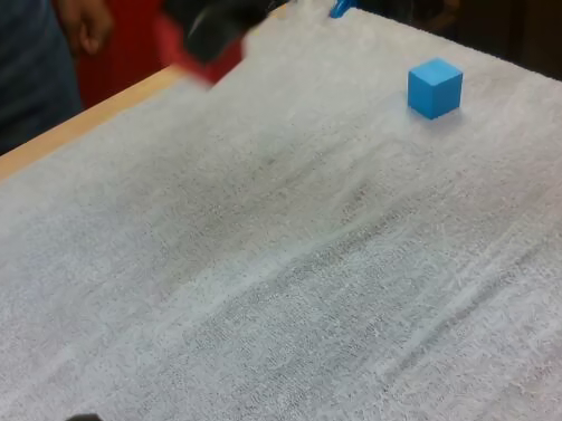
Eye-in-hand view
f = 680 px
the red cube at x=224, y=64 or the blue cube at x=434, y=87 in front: red cube
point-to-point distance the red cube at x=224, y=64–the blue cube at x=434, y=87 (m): 0.31
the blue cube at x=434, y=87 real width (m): 0.05
